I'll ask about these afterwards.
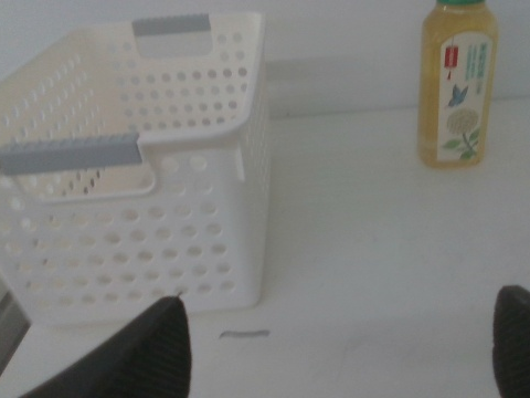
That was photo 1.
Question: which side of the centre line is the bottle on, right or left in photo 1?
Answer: right

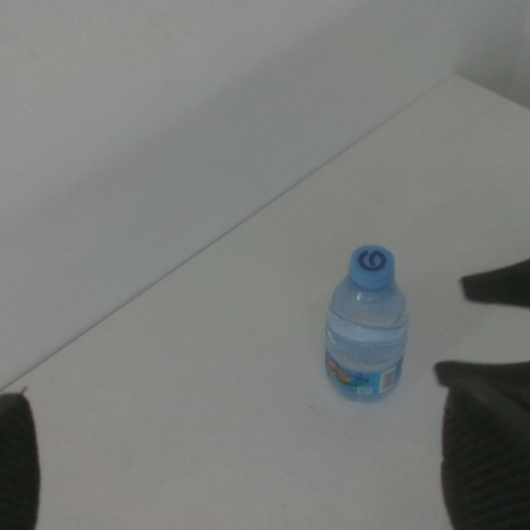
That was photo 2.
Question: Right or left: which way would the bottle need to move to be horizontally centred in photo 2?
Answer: left

